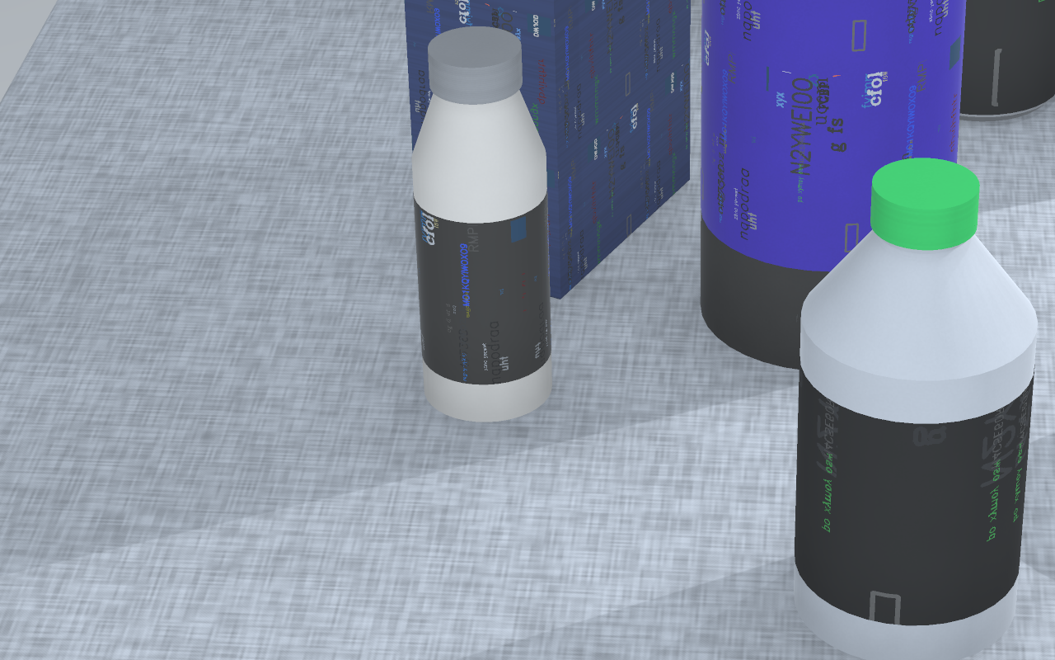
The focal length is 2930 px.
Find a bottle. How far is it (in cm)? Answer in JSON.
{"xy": [913, 429], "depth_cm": 82.4}
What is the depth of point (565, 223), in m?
1.039
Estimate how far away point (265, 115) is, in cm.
118.0
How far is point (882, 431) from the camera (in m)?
0.827
